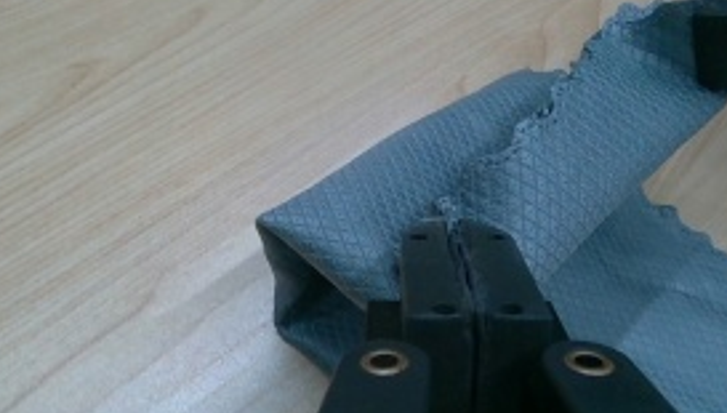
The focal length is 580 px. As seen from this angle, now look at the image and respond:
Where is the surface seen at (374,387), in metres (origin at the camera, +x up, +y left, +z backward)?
(-0.021, -0.001, -0.067)

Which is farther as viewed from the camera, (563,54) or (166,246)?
(563,54)

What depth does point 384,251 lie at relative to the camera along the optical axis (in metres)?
0.104

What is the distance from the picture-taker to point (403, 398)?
0.211 ft

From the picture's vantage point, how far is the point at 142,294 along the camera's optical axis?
0.535 ft

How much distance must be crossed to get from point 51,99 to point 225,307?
103 mm

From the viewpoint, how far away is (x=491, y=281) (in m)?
0.084

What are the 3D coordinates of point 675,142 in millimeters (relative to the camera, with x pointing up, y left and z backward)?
(15, -72, -130)

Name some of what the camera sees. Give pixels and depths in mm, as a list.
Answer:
- cloth (595, 158): 119 mm

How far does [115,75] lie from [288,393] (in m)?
0.134

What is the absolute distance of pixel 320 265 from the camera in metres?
0.107

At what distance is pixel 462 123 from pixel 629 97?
38mm

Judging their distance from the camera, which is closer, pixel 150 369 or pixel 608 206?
pixel 608 206

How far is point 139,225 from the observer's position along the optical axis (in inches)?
6.94

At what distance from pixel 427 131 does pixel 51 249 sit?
11.4 cm

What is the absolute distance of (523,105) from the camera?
145 mm

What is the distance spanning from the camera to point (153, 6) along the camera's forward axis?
0.778 ft

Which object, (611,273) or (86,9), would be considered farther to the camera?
(86,9)
